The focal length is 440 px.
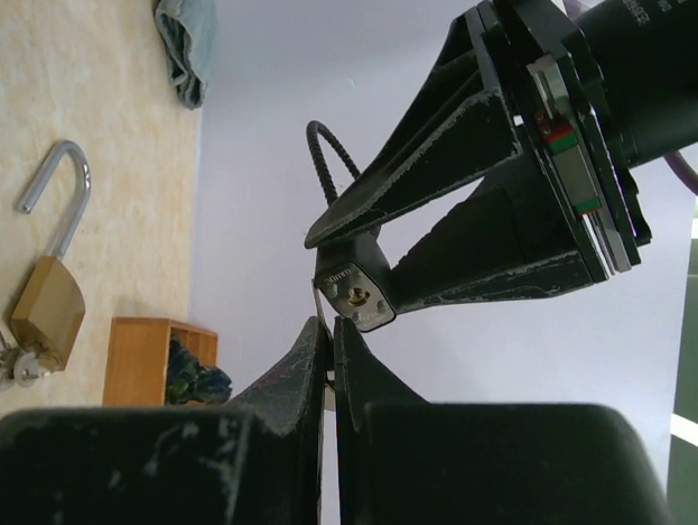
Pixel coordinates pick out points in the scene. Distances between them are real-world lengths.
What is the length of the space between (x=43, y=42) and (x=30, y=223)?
10.6 centimetres

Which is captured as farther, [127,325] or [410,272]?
[127,325]

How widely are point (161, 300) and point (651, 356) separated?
856mm

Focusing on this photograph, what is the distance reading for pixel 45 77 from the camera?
255 millimetres

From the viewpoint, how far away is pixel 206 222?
0.710 m

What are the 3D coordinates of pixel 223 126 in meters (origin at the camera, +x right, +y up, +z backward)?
(-0.203, 0.220, -0.708)

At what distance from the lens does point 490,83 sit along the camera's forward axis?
118 millimetres

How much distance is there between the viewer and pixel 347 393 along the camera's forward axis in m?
0.082

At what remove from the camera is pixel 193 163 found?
68.2cm

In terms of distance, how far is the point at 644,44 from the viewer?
127 millimetres

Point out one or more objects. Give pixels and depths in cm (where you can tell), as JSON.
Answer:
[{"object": "open brass padlock", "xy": [49, 313], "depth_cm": 24.2}, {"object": "thin silvery key", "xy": [317, 294]}]

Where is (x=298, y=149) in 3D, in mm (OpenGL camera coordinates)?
(-83, 186, -726)

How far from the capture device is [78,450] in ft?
0.104

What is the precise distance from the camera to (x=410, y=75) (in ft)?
2.446

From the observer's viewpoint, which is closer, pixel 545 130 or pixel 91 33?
pixel 545 130

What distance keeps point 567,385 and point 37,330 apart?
82.7cm

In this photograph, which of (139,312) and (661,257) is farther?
(661,257)

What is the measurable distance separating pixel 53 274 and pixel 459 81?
239 millimetres
